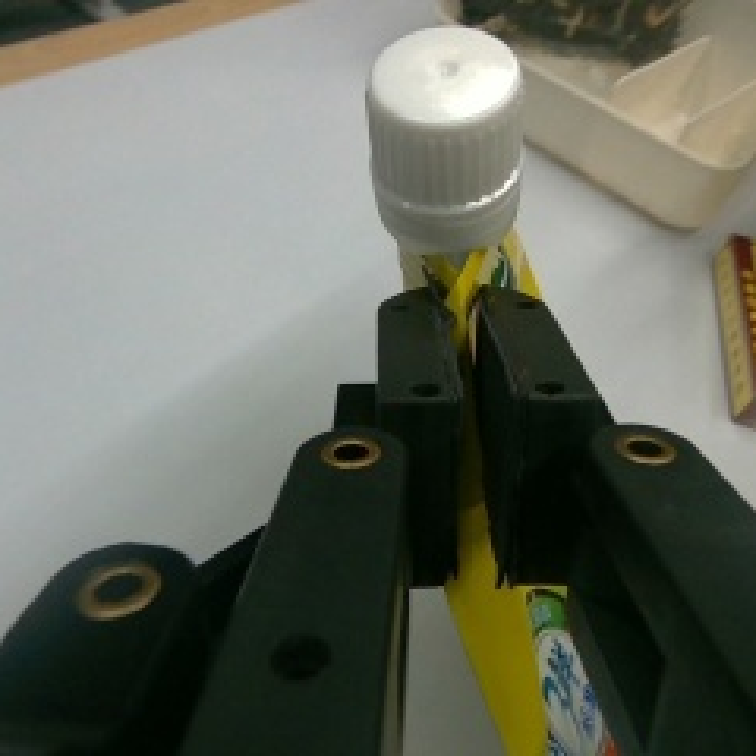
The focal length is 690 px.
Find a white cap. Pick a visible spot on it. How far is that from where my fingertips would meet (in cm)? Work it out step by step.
Where the fingertips would meet: at (442, 348), depth ≈ 10.8 cm
White cap: at (445, 121), depth ≈ 9.7 cm
Forward = object depth − fingertip depth = 9.7 − 10.8 = -1.1 cm
Right of the fingertips ≈ 0.0 cm
Down from the fingertips ≈ -3.2 cm
Distance = √(forward² + right² + down²) = √((-1.1)² + 0.0² + (-3.2)²) = 3.4 cm
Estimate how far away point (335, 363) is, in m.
0.304
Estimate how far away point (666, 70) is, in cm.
42.6
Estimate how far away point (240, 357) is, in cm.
29.7
